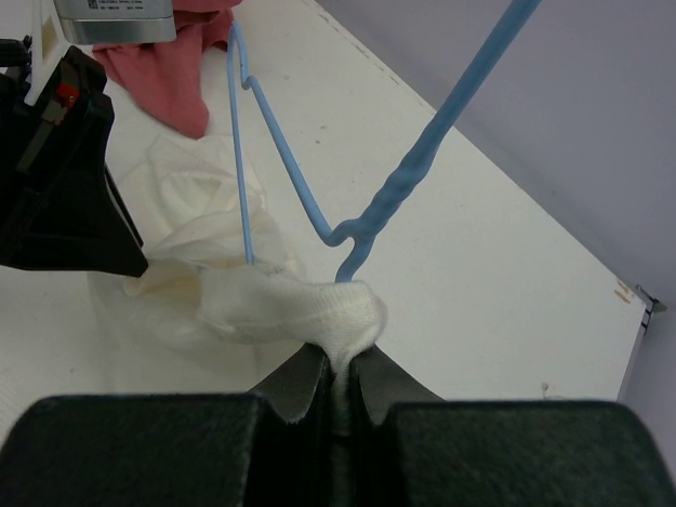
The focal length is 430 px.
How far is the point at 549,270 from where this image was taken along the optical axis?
616 millimetres

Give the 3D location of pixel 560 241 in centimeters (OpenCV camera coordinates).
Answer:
(34.4, -1.8, 64.8)

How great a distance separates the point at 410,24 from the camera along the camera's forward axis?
25.27 inches

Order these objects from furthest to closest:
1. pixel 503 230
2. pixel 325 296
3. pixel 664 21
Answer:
pixel 503 230
pixel 664 21
pixel 325 296

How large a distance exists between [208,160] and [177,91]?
0.086 meters

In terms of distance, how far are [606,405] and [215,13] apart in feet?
1.853

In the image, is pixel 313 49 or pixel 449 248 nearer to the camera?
pixel 449 248

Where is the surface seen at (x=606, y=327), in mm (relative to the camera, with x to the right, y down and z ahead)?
(393, 108, 610)

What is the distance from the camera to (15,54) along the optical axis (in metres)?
0.175

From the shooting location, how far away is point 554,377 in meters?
0.543

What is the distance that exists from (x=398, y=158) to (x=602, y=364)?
40.7 cm

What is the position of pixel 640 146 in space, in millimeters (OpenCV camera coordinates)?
(405, -143, 558)

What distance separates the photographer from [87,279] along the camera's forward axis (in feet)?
1.328

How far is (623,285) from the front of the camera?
660 mm

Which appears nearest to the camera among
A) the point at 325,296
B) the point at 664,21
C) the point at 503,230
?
the point at 325,296

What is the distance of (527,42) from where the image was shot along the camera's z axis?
0.561 meters

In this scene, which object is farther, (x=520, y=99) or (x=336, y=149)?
(x=520, y=99)

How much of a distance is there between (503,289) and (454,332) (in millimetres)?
108

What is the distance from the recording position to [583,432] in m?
0.031

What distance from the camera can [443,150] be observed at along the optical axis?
63.8 centimetres

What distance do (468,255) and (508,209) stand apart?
123 mm

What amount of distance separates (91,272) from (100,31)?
11.66 inches

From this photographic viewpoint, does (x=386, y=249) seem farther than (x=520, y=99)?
No
